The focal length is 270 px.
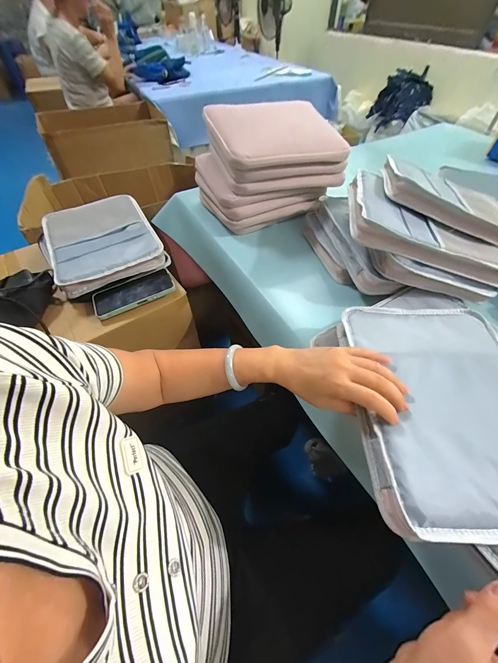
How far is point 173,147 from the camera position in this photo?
4.642 feet

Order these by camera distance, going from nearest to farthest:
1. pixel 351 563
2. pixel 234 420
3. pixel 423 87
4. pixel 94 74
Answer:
pixel 351 563 → pixel 234 420 → pixel 94 74 → pixel 423 87

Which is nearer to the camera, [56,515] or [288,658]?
[56,515]

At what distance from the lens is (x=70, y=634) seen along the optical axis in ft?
0.533

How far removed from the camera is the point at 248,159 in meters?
0.515

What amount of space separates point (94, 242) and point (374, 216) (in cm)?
56.4

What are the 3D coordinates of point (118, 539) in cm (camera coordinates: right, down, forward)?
(-10.2, 16.2, 20.8)

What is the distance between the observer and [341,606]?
0.432 meters

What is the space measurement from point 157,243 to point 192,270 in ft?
1.077

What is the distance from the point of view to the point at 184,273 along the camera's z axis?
90.4 centimetres

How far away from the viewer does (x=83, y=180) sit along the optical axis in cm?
93.0

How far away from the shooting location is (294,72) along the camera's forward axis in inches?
70.13

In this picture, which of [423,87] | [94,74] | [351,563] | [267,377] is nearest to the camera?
[267,377]

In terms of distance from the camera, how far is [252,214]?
611mm

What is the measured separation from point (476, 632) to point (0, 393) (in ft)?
1.266

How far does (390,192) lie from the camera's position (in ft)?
1.585

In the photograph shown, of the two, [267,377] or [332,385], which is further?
[267,377]

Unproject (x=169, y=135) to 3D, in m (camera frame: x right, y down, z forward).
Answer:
(-0.407, -1.003, 1.363)

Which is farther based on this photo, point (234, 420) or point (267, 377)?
point (234, 420)

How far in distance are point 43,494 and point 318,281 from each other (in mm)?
512

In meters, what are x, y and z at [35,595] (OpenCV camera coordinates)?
(-0.122, 0.152, 0.153)

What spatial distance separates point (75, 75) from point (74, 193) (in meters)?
0.687

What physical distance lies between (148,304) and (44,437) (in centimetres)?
37.7
